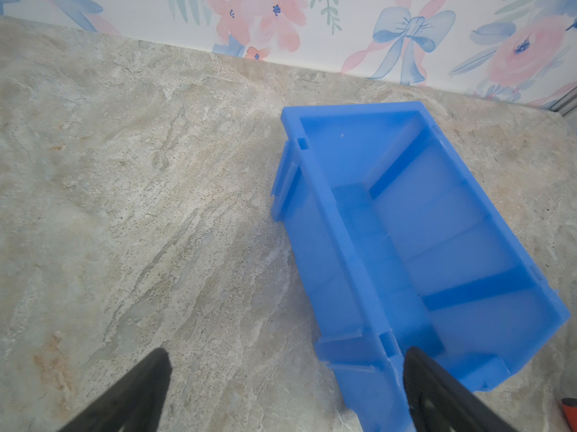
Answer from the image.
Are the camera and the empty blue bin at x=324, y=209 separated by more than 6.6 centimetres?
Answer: Yes
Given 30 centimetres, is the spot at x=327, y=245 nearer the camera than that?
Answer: Yes
